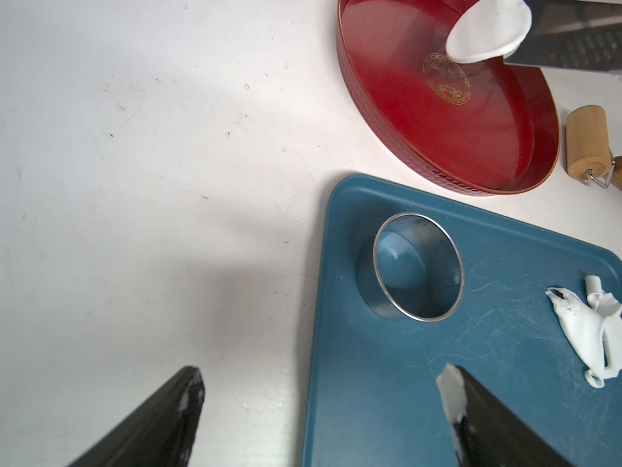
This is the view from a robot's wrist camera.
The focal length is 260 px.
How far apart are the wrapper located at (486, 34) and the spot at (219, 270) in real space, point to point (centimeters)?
~26.4 centimeters
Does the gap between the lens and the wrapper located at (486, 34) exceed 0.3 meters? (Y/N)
N
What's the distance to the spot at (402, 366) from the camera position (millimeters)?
~188 millimeters
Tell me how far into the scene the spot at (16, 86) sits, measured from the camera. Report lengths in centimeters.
~17.4 centimeters
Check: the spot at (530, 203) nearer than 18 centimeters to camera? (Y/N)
N
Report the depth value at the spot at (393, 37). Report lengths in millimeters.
~293 millimeters
